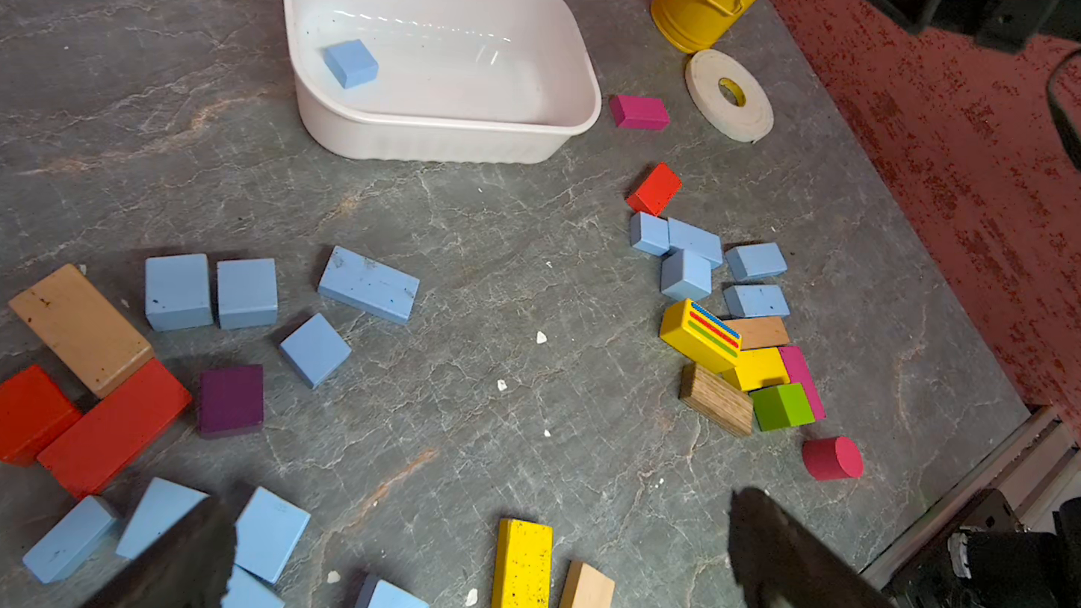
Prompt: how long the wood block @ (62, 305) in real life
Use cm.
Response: That's around 6.2 centimetres.

